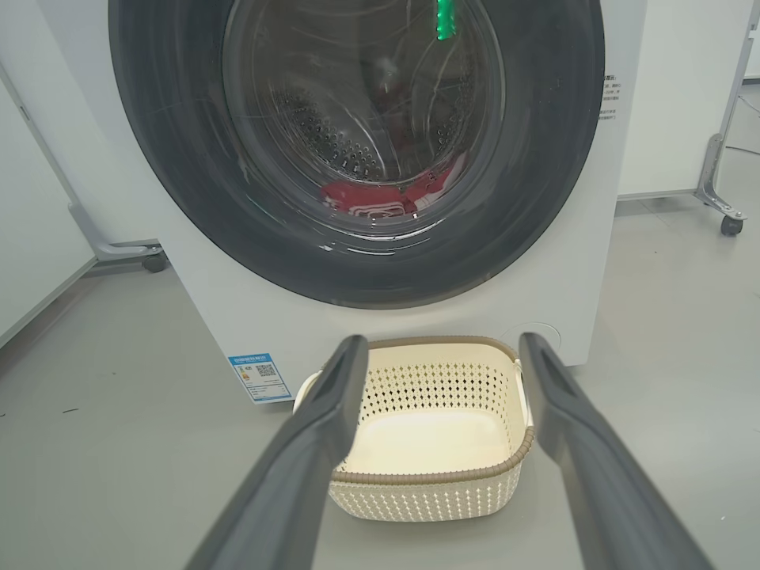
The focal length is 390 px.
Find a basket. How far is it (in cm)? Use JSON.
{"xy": [406, 485], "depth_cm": 39.7}
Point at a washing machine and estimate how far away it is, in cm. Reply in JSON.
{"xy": [367, 143], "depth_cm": 50.5}
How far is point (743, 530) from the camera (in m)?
0.461
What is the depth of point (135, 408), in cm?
72.5
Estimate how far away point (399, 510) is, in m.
0.443
